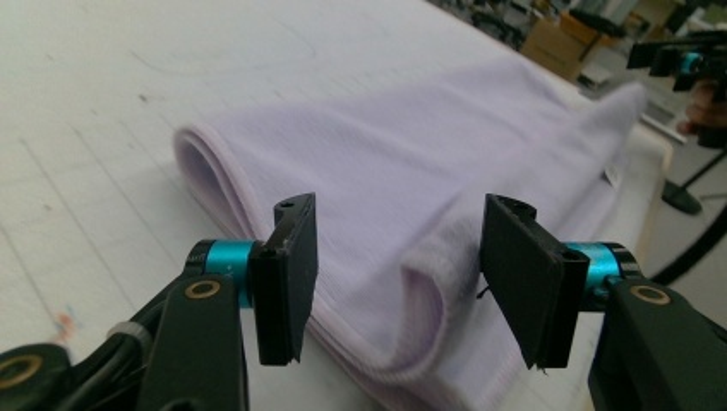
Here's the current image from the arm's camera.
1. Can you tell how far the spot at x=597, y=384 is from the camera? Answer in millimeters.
Approx. 68 millimeters.
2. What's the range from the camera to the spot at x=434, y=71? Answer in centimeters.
Approx. 38.4 centimeters.
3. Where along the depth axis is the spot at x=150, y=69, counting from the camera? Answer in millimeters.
Approx. 230 millimeters.
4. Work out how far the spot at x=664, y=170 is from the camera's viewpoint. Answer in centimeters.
Approx. 39.2 centimeters.
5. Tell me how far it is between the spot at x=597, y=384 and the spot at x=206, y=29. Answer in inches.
Approx. 12.8 inches.
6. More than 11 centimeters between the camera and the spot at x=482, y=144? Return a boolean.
True
